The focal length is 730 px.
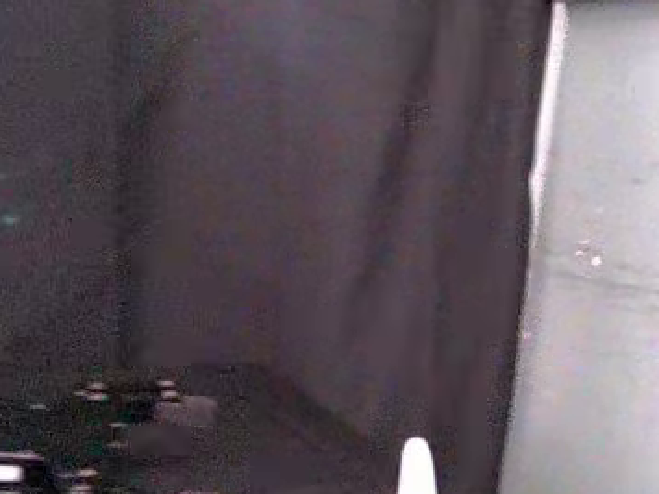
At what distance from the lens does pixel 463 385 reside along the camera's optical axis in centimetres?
90.7

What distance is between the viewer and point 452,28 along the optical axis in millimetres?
848

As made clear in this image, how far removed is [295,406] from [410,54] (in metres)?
0.416

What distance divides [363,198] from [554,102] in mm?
253

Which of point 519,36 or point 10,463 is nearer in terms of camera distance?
point 10,463

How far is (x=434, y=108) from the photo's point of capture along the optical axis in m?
0.862

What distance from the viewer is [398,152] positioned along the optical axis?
868 mm

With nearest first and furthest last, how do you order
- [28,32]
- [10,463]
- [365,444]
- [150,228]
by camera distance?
[10,463], [365,444], [28,32], [150,228]

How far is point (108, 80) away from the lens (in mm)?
763

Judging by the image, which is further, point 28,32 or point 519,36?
point 519,36

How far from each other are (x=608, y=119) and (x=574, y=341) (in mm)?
257

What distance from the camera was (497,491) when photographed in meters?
0.938

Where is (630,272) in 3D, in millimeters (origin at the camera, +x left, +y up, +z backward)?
(-330, -28, -783)

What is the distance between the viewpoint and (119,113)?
0.774 m

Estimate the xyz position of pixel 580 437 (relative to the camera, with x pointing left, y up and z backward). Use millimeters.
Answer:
(-298, -226, -836)

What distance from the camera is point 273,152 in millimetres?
839

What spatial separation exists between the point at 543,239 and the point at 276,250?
1.064 ft

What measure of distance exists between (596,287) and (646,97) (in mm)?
213

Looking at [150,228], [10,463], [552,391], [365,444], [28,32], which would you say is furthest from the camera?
[552,391]

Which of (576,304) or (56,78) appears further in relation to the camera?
(576,304)

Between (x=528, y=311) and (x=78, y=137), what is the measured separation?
21.97 inches

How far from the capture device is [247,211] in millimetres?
844

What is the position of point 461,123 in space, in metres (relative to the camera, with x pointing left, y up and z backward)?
(-0.156, 0.145, -0.864)
